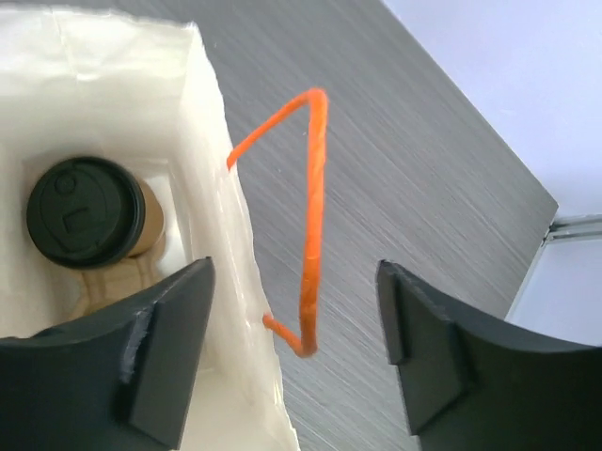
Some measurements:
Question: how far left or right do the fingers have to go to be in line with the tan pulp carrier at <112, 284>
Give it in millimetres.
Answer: left by 189 millimetres

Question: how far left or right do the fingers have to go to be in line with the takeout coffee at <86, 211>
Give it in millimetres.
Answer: left by 159 millimetres

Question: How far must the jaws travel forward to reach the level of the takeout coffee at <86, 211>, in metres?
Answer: 0.099 metres

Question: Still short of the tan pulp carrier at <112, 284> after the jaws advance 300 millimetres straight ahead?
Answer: nope

